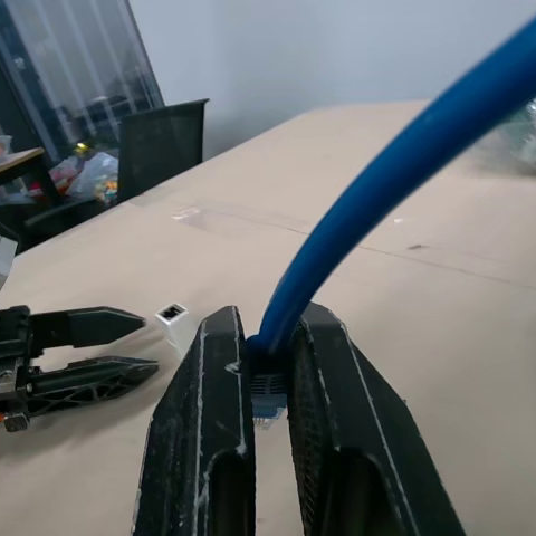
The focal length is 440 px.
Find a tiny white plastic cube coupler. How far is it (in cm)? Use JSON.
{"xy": [175, 323], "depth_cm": 24.7}
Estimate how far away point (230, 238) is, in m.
0.421
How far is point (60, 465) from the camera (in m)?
0.225
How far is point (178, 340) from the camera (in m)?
0.252
